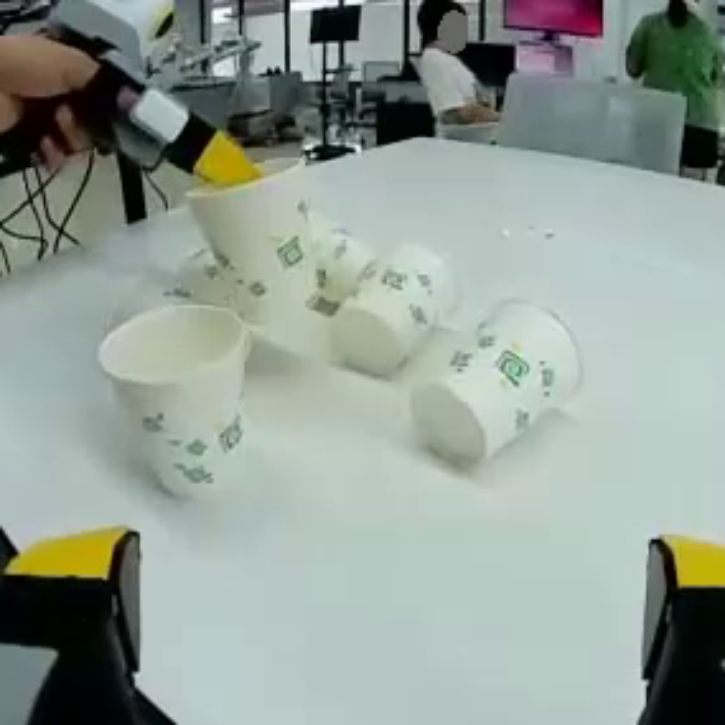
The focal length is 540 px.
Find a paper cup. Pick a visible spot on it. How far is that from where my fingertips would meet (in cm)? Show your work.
Where the fingertips would meet: at (432, 505), depth ≈ 12.8 cm
Paper cup: at (253, 225), depth ≈ 29.0 cm
Forward = object depth - fingertip depth = 29.0 - 12.8 = 16.2 cm
Right of the fingertips ≈ -8.5 cm
Down from the fingertips ≈ -8.9 cm
Distance = √(forward² + right² + down²) = √(16.2² + (-8.5)² + (-8.9)²) = 20.3 cm
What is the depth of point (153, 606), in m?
0.187
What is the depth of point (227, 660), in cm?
16.8
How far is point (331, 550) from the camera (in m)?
0.226
